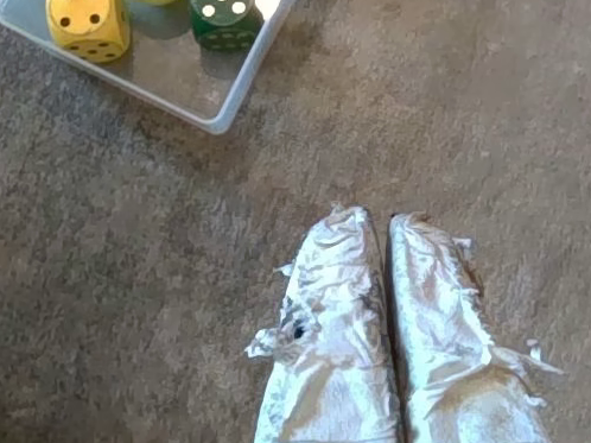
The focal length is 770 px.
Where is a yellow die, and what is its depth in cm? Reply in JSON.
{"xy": [88, 18], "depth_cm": 55.6}
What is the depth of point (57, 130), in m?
0.605
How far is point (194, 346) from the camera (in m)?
0.593
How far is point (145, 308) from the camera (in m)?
0.595
